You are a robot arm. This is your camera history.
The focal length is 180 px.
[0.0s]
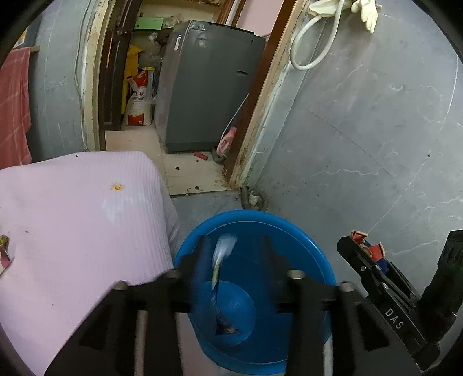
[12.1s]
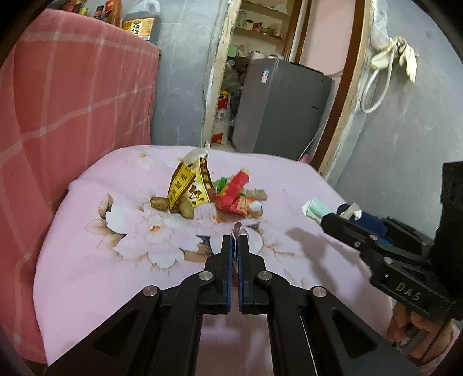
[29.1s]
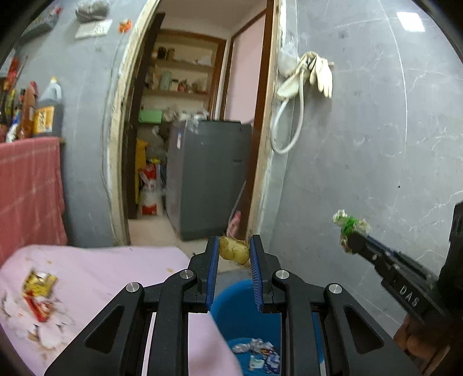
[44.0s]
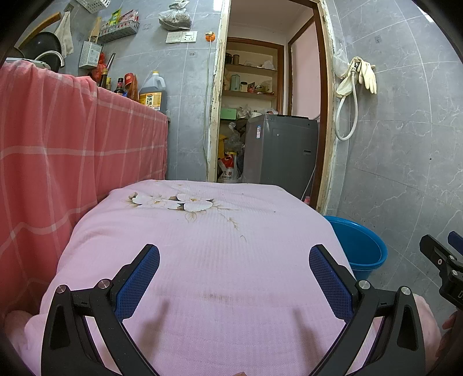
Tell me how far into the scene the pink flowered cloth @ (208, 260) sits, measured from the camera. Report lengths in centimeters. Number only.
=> 17.8
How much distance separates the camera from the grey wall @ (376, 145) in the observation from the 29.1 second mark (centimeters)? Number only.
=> 46.2
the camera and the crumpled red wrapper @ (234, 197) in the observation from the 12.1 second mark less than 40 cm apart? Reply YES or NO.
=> YES
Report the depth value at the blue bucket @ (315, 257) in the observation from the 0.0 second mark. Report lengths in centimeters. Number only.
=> 29.1
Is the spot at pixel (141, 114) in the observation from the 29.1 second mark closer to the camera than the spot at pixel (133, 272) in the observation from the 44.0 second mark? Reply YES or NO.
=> NO
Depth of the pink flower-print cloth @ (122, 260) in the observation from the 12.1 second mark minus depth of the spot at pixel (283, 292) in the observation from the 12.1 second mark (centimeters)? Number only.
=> 5.7
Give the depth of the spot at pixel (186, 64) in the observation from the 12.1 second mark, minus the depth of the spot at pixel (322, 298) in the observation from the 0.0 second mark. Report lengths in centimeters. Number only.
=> 44.5
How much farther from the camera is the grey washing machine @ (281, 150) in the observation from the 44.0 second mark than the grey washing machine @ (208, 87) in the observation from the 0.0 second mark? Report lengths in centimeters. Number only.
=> 41.8
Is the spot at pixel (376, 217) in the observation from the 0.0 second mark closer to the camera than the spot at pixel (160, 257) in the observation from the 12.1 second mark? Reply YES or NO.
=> NO
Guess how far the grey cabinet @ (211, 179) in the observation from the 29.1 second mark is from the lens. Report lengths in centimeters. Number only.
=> 117.5
